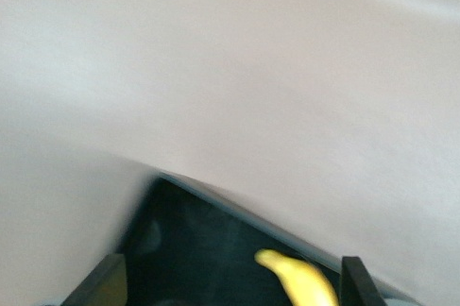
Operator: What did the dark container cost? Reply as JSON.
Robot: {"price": null, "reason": "The photo can't show what the container cost."}
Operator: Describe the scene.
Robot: A pale, plain surface fills most of this blurry view. At the bottom is a dark container with a bright yellow object in or over it, and dark gripper fingers show at the lower edge.
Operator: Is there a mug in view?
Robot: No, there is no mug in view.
Operator: Along the gripper's forward direction, how far do the fingertips have left to the black box at [196, 246]?
Robot: about 224 millimeters
Operator: Check: the black box at [196, 246] lies to the left of the end effector?
Robot: yes
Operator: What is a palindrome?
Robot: A palindrome is a word or phrase that reads the same forwards and backwards, such as "level".
